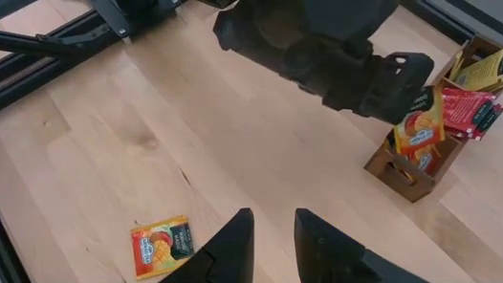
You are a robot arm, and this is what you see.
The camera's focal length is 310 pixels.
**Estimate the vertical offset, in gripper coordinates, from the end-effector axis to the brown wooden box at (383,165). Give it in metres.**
down: 0.078 meters

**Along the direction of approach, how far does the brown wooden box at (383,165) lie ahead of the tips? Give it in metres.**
approximately 0.276 meters

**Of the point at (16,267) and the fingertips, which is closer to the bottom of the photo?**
the point at (16,267)

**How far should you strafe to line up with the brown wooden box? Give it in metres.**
right: 0.158 meters

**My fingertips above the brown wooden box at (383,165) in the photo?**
no

